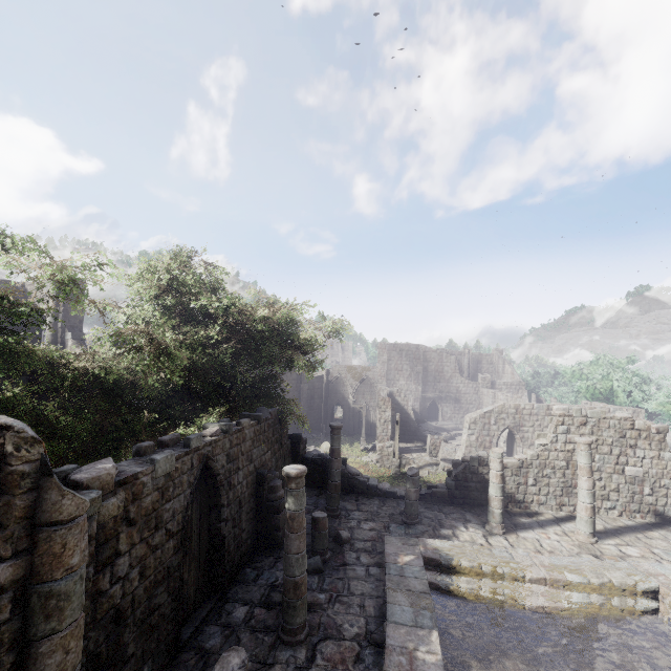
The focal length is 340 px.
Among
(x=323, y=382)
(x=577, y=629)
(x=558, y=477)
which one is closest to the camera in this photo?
(x=577, y=629)

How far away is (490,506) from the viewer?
1402 cm

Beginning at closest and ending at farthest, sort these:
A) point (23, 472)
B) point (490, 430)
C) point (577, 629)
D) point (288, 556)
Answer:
point (23, 472)
point (288, 556)
point (577, 629)
point (490, 430)

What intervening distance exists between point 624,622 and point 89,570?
13.5 m

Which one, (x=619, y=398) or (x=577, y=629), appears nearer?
(x=577, y=629)

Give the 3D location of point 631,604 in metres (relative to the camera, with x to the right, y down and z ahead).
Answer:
(9.04, 8.20, 10.23)

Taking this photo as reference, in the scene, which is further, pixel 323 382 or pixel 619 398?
pixel 323 382

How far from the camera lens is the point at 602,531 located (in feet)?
46.5

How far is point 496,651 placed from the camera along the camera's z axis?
833 centimetres

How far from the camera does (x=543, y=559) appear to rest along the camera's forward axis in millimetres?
11555

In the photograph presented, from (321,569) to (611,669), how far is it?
7572 mm

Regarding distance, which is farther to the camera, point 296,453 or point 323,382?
point 323,382

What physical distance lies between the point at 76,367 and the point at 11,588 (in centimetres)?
938

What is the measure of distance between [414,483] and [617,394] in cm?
3375

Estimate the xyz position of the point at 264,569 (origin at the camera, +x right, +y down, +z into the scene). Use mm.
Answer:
(-2302, 7623, 10914)

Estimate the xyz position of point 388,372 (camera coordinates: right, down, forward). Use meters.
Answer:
(7.70, 5.42, 48.81)

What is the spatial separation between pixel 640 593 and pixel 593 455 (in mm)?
6721

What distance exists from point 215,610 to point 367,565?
4.89m

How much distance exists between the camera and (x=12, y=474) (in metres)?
3.87

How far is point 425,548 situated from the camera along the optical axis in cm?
1186

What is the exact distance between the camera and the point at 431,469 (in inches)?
1075

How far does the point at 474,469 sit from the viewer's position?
54.3 feet

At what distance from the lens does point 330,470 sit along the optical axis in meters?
15.1
